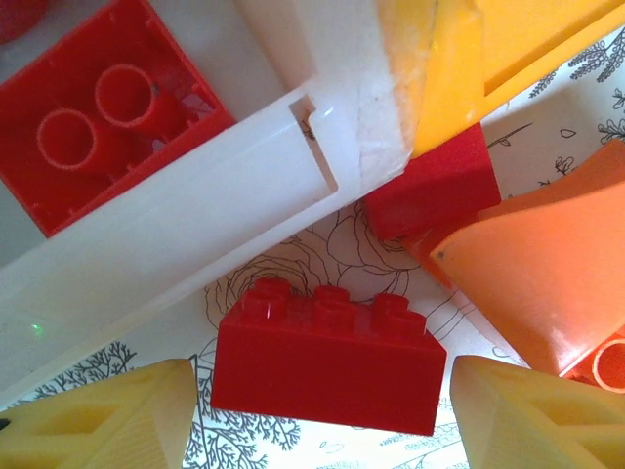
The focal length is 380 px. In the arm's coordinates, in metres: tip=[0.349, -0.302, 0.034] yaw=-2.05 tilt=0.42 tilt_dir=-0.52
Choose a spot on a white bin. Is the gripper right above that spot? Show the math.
White bin: pixel (196, 244)
Spot straight below the gripper: (323, 374)
Error right in the picture ≈ -0.025 m
Error up in the picture ≈ 0.033 m
Picture right, in the arm's axes = (cos(yaw), sin(yaw)) = (cos(-2.05), sin(-2.05)) = (-0.461, -0.887)
Picture up, in the arm's axes = (-sin(yaw), cos(yaw)) = (0.887, -0.461)
Move = error right * picture right + error up * picture up = -0.025 * (-0.461, -0.887) + 0.033 * (0.887, -0.461) = (0.041, 0.007) m
Goal = tip + move = (0.349, -0.302) + (0.041, 0.007) = (0.390, -0.295) m
Distance to move = sqrt(0.041^2 + 0.007^2) = 0.042 m
Lined up (within 0.02 m)? 0.042 >= 0.02, so no
